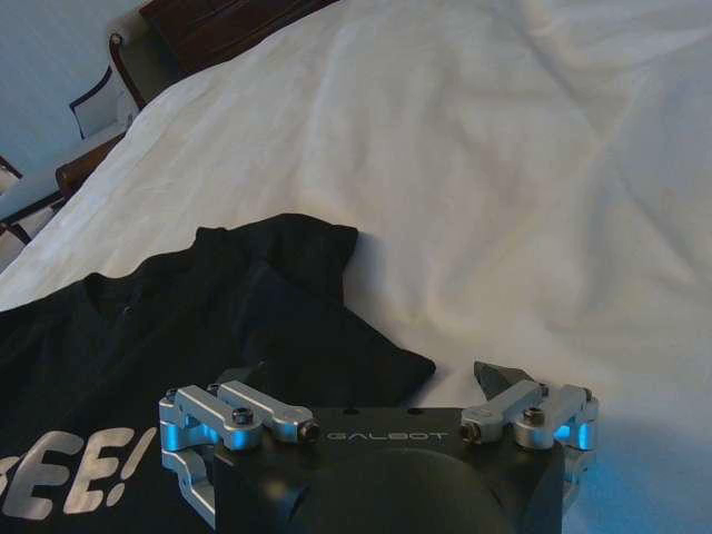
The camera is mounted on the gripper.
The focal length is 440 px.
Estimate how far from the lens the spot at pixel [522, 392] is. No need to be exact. 15 cm
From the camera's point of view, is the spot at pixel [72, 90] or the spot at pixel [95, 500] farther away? the spot at pixel [72, 90]
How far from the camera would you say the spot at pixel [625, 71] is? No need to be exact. 33 cm
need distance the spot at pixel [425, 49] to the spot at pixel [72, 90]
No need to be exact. 372 cm
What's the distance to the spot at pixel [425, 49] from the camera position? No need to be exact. 53 cm
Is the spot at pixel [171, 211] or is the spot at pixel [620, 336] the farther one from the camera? the spot at pixel [171, 211]
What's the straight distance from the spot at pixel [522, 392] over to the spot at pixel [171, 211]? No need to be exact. 52 cm
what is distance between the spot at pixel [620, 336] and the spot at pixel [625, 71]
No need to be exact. 25 cm
